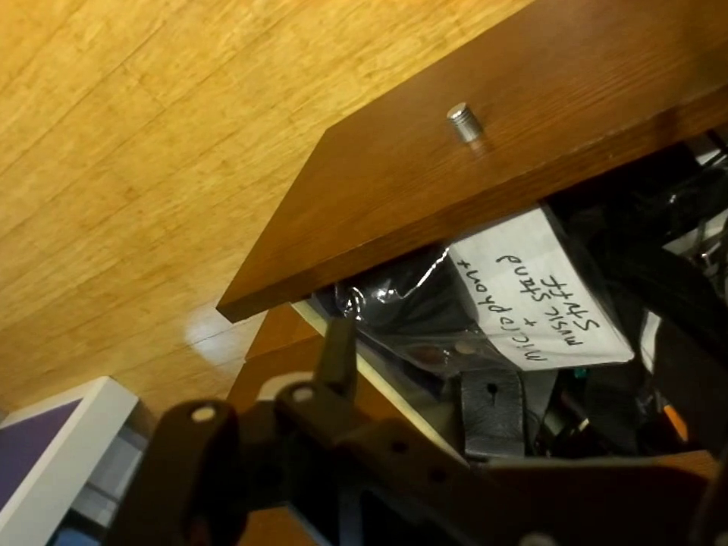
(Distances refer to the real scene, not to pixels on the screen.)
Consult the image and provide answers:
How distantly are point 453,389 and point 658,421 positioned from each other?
14.7 centimetres

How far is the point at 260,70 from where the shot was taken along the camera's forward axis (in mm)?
1304

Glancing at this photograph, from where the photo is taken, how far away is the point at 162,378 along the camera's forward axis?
2.411 m

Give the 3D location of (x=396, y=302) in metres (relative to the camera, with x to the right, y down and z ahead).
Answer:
(0.019, 0.017, 0.323)

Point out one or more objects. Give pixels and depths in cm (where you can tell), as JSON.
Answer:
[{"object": "clear plastic bag", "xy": [428, 303]}, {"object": "white handwritten label", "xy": [541, 291], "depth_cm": 30.7}]

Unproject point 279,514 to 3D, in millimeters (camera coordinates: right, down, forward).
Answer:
(-78, 225, 522)

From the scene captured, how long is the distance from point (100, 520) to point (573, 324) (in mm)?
2795

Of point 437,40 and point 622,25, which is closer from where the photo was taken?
point 622,25

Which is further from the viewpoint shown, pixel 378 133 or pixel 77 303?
pixel 77 303

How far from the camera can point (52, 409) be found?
266.8 cm

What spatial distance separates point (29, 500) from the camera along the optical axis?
7.208 feet

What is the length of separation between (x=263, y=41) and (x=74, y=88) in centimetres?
55.8

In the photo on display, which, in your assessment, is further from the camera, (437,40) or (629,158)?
(437,40)

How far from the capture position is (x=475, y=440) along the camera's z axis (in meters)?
0.421

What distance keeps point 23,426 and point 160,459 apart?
3.170m

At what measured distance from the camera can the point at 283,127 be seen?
1393 mm

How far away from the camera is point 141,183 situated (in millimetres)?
1645

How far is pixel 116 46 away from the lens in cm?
136.0
